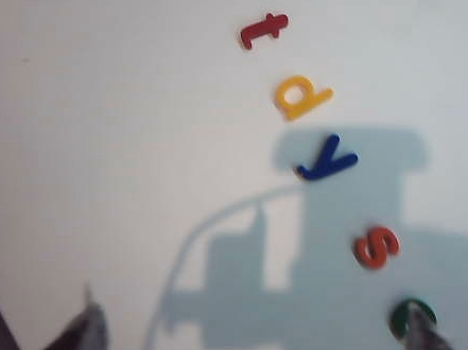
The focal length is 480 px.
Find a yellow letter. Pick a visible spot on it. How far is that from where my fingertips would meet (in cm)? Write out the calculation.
Where the fingertips would meet: at (253, 319), depth ≈ 9.6 cm
Yellow letter: at (310, 99), depth ≈ 29.0 cm
Ahead = object depth - fingertip depth = 29.0 - 9.6 = 19.4 cm
Right of the fingertips ≈ 1.6 cm
Down from the fingertips ≈ -5.7 cm
Straight-line distance = √(ahead² + right² + down²) = √(19.4² + 1.6² + (-5.7)²) = 20.3 cm
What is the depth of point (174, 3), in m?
0.302
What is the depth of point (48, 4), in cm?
30.2
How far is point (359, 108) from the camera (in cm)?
29.3
